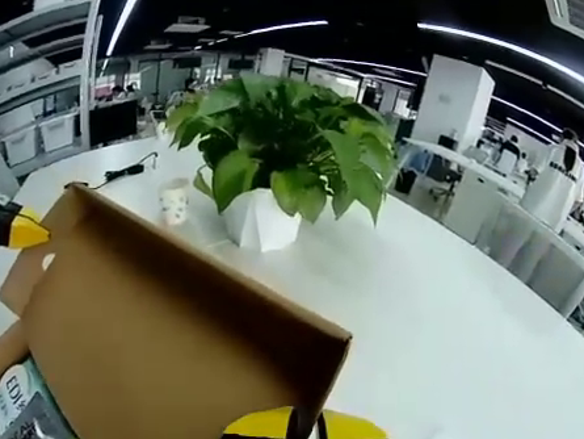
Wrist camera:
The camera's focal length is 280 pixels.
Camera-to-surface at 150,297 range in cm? 16.7
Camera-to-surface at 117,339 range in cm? 14.6
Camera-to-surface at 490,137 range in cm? 467.9
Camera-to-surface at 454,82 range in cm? 423.7
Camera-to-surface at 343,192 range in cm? 44.1
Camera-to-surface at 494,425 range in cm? 21.3
